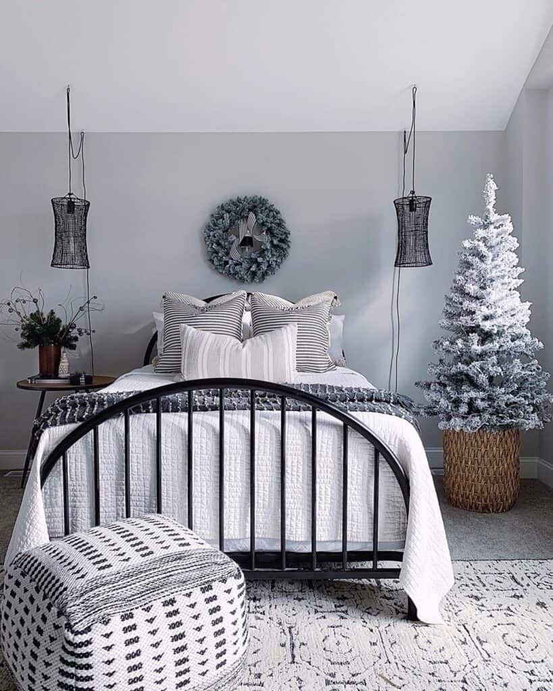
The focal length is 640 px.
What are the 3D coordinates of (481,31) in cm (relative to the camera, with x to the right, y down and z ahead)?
(113, -173, 354)

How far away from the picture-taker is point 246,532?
2.20 meters

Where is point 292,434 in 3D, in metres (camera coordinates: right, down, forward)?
(0.06, 0.31, 2.20)

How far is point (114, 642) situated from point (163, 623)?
0.39 ft

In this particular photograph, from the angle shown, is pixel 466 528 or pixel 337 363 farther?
pixel 337 363

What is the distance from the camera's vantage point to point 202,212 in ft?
13.9

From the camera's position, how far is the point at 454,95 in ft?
13.0

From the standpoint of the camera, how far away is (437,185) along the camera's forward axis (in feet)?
13.8

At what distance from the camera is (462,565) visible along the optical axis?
8.73 feet

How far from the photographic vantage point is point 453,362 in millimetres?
3439

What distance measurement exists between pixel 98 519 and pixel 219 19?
266cm

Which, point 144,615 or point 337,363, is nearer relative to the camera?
point 144,615

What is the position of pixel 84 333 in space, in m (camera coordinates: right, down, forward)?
(-1.26, -0.08, 4.23)

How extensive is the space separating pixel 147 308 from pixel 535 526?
2643mm

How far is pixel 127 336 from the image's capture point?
4.28m

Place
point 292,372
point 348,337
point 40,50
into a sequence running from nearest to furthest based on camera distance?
point 292,372, point 40,50, point 348,337

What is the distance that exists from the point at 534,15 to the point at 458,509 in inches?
106

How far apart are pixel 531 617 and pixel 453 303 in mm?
1690

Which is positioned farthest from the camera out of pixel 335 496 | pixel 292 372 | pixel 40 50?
pixel 40 50

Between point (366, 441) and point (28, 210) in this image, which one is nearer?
point (366, 441)

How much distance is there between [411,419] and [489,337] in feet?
4.00

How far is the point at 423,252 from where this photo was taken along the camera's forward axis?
12.7ft

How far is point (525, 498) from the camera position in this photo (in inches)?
143
